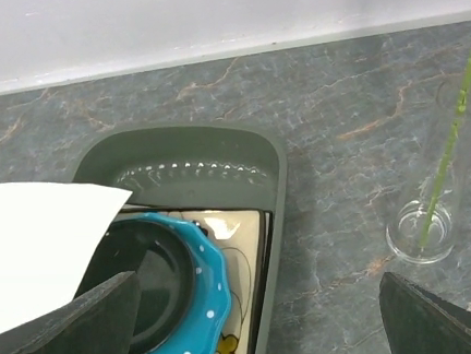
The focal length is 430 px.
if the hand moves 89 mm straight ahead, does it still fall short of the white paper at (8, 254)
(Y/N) Y
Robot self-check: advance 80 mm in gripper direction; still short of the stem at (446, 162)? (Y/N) Y
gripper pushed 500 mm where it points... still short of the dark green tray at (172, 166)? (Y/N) N
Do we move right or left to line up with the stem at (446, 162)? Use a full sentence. With the gripper as reference, the stem at (446, 162) sits to the right.
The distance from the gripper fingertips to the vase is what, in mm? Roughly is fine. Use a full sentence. Measured at the fingertips, my distance to the vase is 309 mm.
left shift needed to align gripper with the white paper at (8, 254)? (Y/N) Y
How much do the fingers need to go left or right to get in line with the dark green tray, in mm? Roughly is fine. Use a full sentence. Seen from the wrist camera, the dark green tray is offset from the fingertips by 110 mm left.
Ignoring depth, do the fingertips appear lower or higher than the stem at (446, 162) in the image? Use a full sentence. The fingertips are lower in the image.
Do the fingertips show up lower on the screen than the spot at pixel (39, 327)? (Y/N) N.
